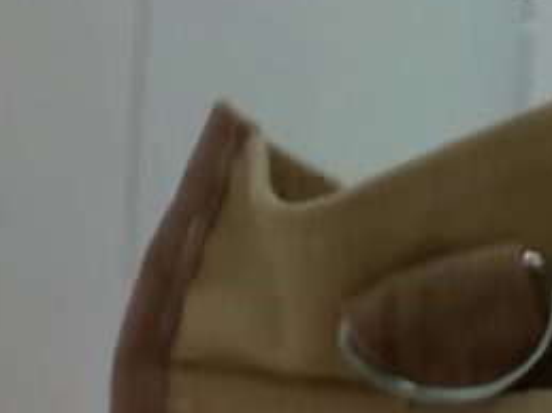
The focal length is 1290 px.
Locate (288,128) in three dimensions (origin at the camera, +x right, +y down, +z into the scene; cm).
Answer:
(0.7, -4.2, 70.2)

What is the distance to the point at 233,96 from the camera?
65.7 cm

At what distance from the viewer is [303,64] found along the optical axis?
0.71m

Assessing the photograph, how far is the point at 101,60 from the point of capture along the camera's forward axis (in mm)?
578

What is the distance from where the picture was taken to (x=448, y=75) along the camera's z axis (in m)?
0.85

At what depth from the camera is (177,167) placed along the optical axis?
24.78 inches

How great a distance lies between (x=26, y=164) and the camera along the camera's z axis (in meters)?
0.55

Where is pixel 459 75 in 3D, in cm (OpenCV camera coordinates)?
(12.2, -8.7, 85.9)

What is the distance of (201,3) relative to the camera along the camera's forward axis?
2.069 feet

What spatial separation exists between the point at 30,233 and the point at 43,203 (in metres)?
0.01

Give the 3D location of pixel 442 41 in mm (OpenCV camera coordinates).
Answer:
(108, -108, 838)

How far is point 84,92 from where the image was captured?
571mm

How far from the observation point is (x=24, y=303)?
554 mm
